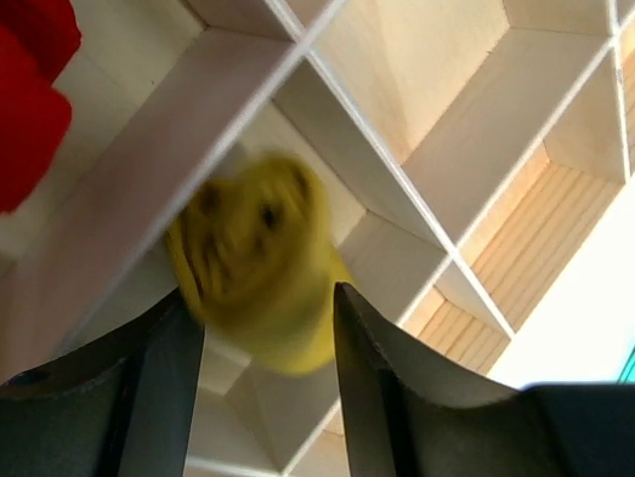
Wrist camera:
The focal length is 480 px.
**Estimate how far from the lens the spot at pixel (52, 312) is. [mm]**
109 millimeters from the camera.

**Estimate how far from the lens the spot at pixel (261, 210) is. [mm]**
131 millimeters from the camera.

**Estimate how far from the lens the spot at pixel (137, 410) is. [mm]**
81 millimeters from the camera.

